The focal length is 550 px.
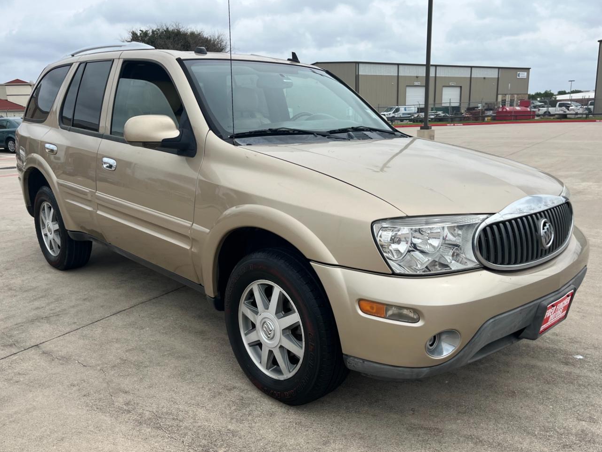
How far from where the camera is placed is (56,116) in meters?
4.70

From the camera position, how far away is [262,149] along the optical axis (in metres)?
2.91

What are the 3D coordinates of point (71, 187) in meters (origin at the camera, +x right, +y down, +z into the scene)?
(-1.84, -0.31, 4.39)

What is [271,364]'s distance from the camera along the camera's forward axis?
2.89 m

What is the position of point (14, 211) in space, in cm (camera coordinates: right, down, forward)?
(-430, -21, 822)

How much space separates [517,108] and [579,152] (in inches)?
1314

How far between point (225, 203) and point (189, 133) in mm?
555

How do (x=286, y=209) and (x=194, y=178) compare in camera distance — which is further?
(x=194, y=178)

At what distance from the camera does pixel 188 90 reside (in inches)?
130

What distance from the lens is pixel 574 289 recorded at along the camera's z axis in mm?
2830

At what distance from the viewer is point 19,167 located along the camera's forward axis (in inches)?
212

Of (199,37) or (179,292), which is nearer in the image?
(179,292)

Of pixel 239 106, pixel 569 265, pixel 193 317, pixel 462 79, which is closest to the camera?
pixel 569 265

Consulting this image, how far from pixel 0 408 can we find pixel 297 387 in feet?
5.07

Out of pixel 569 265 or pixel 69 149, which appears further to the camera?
pixel 69 149

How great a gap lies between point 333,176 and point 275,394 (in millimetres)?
1155

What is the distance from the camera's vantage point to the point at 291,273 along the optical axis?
2.52m

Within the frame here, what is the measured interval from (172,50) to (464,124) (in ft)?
126

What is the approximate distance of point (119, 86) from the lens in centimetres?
392

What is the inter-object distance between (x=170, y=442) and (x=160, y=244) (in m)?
1.32

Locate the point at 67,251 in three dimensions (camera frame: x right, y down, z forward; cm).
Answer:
(-208, 23, 486)

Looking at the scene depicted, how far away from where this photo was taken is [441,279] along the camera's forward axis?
2.24m

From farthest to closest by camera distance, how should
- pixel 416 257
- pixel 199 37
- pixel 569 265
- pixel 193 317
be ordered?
1. pixel 199 37
2. pixel 193 317
3. pixel 569 265
4. pixel 416 257
